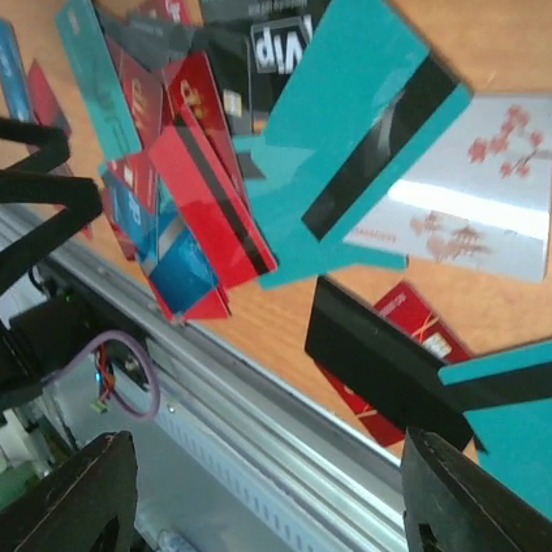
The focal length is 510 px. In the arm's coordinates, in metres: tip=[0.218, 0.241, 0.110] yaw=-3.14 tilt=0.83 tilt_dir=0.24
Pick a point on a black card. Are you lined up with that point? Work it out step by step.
Black card: pixel (276, 7)
Going straight down, the gripper lands at: (517, 256)
Gap right in the image ≈ -0.099 m
Gap up in the image ≈ 0.056 m
Image right, in the arm's axes = (cos(yaw), sin(yaw)) = (cos(-3.14), sin(-3.14)) = (-1.000, -0.002)
Image up, in the arm's axes = (-sin(yaw), cos(yaw)) = (0.002, -1.000)
Move = gap right · image right + gap up · image up = -0.099 · (-1.000, -0.002) + 0.056 · (0.002, -1.000) = (0.099, -0.056) m
Goal = tip + move = (0.218, 0.241) + (0.099, -0.056) = (0.317, 0.185) m
Length of the move = √(0.099² + (-0.056)²) = 0.114 m
Lined up (within 0.02 m)? 0.114 ≥ 0.02, so no
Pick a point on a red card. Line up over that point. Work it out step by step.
Red card: pixel (167, 4)
Going straight down, the gripper lands at: (517, 256)
Gap right in the image ≈ -0.164 m
Gap up in the image ≈ 0.051 m
Image right, in the arm's axes = (cos(yaw), sin(yaw)) = (cos(-3.14), sin(-3.14)) = (-1.000, -0.002)
Image up, in the arm's axes = (-sin(yaw), cos(yaw)) = (0.002, -1.000)
Move = gap right · image right + gap up · image up = -0.164 · (-1.000, -0.002) + 0.051 · (0.002, -1.000) = (0.164, -0.051) m
Goal = tip + move = (0.218, 0.241) + (0.164, -0.051) = (0.382, 0.190) m
Length of the move = √(0.164² + (-0.051)²) = 0.172 m
Already lined up (within 0.02 m)? 0.172 ≥ 0.02, so no
